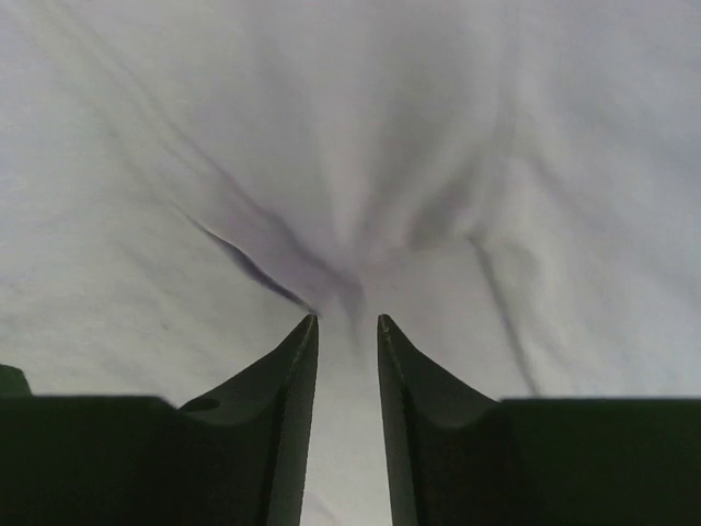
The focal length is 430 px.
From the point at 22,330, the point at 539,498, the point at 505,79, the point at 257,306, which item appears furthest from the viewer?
the point at 22,330

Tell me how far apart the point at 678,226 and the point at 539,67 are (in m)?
0.072

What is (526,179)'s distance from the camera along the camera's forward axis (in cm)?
14.7

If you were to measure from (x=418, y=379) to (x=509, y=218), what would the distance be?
0.087m

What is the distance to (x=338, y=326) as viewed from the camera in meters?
0.181

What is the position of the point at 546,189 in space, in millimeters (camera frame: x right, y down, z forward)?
(67, -27, 147)

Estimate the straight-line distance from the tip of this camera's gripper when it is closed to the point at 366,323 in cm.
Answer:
3.1

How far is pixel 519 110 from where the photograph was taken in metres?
0.139

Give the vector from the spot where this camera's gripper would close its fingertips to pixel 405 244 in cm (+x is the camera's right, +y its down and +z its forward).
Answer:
(2.2, -2.8, 1.3)

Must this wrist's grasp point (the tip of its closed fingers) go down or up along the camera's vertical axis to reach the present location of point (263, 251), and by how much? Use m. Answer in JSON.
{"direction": "up", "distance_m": 0.026}

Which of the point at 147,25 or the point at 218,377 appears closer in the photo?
the point at 147,25

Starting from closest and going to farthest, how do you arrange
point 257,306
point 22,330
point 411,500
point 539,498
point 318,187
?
point 539,498
point 411,500
point 318,187
point 257,306
point 22,330

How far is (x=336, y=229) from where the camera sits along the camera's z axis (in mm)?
165

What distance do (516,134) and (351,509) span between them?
0.641ft

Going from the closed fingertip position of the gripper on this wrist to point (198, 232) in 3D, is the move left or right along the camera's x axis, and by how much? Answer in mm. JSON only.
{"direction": "left", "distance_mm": 61}

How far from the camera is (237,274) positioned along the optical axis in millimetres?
180

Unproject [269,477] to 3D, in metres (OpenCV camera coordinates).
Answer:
(-0.012, 0.032, 0.065)

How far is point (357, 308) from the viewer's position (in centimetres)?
17.6

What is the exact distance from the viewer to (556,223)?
0.494 feet

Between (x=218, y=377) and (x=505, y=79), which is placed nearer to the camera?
(x=505, y=79)

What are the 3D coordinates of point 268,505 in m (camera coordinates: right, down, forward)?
(-0.013, 0.038, 0.069)

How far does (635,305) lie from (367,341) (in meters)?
0.102

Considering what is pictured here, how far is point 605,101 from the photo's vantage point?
0.440ft

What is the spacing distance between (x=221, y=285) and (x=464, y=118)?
116mm

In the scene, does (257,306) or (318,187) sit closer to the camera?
(318,187)

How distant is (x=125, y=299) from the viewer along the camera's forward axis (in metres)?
0.195

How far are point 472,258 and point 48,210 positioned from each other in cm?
17.9
